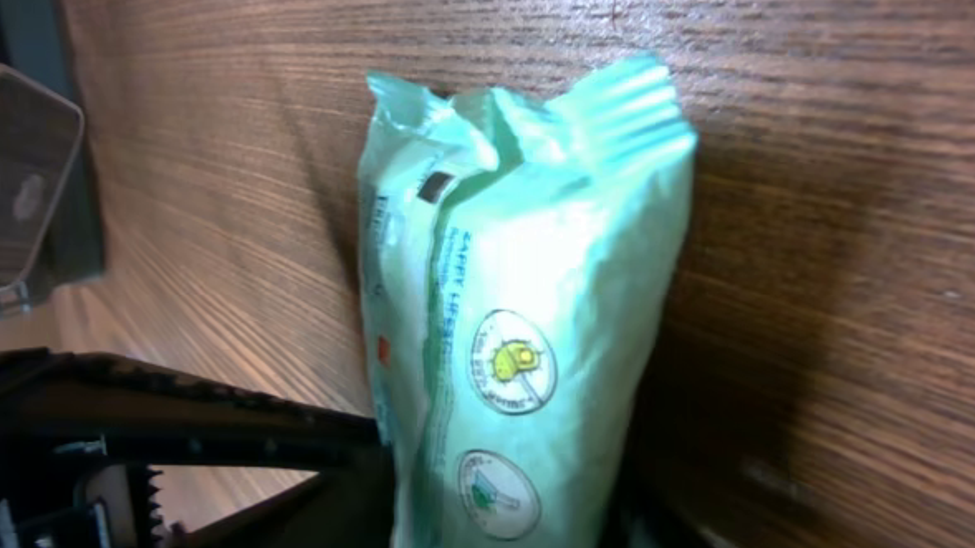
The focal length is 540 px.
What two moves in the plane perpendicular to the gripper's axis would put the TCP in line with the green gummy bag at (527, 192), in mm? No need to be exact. 5 to the right, 51 up
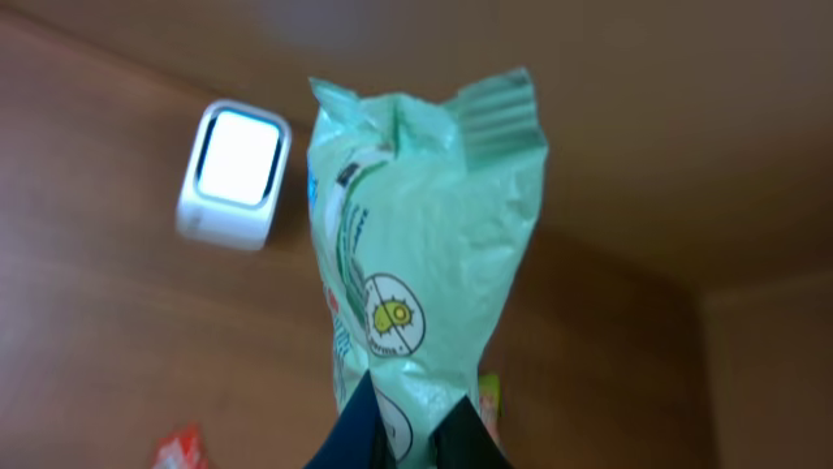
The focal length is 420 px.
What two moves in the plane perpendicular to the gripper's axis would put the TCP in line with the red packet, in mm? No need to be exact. 220 to the left, 267 down
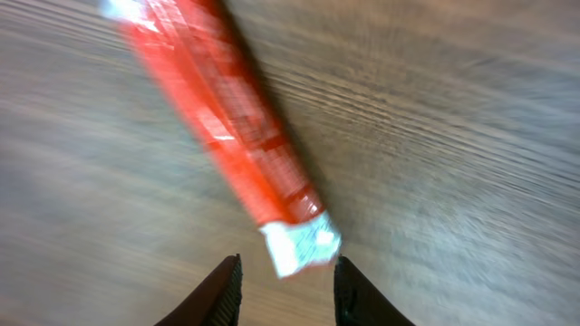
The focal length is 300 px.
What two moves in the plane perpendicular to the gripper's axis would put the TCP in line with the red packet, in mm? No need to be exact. 32 to the left, 71 up
